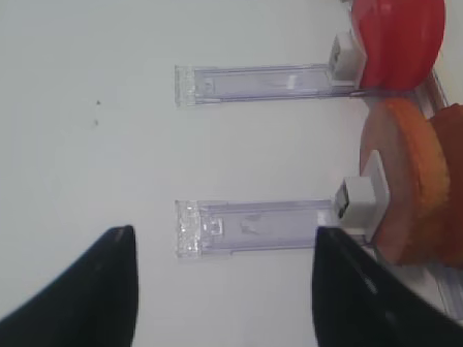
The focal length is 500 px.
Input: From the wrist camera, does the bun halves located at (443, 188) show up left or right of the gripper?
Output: Right!
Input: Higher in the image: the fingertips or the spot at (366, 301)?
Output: The fingertips are higher in the image.
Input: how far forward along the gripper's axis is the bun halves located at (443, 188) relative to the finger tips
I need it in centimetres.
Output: About 12.0 centimetres along the axis.
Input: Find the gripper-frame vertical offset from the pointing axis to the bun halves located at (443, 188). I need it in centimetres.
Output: It's 4.9 centimetres down.
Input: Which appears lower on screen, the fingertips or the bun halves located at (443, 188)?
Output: In the photo, the fingertips appear lower than the bun halves located at (443, 188).
